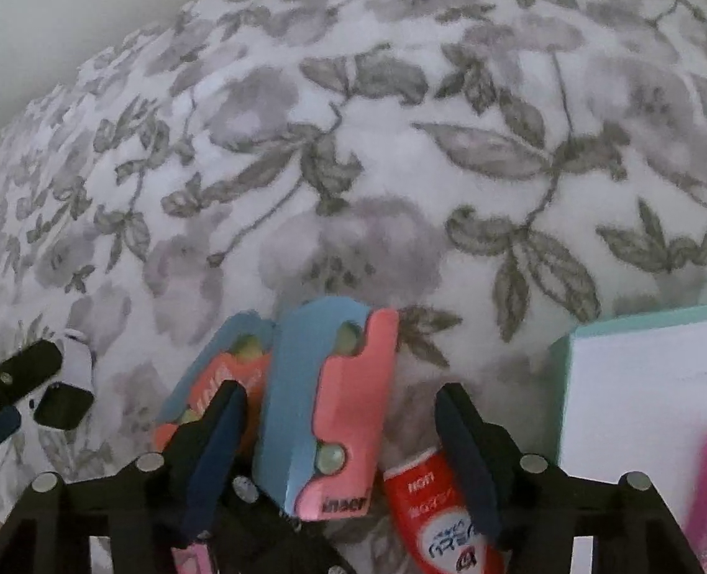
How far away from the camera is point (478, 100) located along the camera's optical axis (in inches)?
5.97

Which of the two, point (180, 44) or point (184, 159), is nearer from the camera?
point (184, 159)

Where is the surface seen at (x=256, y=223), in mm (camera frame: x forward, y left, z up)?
(168, 44, 29)

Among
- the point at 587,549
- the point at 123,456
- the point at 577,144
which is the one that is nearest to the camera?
the point at 587,549

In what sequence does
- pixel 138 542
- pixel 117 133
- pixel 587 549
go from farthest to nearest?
pixel 117 133 > pixel 587 549 > pixel 138 542

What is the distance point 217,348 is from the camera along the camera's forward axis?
0.443 feet

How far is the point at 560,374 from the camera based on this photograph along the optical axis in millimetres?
95

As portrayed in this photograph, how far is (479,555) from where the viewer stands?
0.293ft

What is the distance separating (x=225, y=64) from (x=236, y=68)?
0.018 meters

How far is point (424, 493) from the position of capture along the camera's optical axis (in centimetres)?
9.9

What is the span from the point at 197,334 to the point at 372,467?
0.320 feet

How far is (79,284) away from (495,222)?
239 millimetres

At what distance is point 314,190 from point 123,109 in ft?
0.726

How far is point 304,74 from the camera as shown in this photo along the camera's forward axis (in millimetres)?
174

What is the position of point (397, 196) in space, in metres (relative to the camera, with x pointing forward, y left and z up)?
(0.150, -0.018, 0.036)

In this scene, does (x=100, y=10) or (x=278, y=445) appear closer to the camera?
(x=278, y=445)

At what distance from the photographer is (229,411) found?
0.101 meters

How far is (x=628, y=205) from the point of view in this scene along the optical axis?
120 millimetres

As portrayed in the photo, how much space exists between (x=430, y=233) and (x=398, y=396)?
0.061 meters

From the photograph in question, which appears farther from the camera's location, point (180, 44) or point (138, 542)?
point (180, 44)

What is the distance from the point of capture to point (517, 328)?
12.4 cm

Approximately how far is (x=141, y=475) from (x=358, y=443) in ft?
0.211

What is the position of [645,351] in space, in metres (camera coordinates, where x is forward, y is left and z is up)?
(0.102, -0.101, -0.022)
